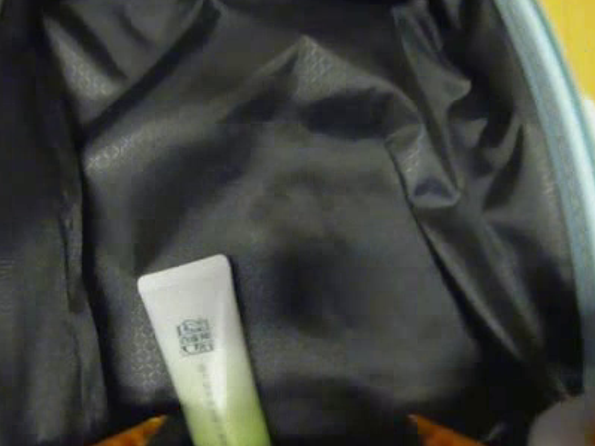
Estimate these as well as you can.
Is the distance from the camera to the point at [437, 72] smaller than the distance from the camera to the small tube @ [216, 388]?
No
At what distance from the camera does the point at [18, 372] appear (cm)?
Approx. 10.5 cm
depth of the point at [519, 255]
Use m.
Approx. 0.200 m
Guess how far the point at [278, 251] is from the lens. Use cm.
Approx. 19.1 cm
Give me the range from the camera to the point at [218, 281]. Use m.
Approx. 0.168 m
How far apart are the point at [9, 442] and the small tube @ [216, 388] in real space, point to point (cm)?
Approx. 7.9 cm
